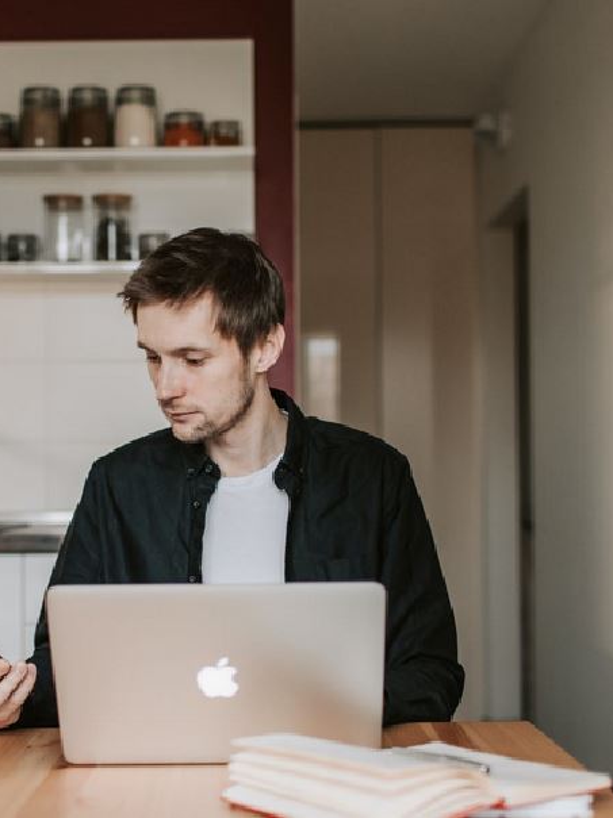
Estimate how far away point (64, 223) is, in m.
3.633
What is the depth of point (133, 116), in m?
3.648
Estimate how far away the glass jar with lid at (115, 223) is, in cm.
360.9
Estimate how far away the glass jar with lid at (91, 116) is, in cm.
365.8
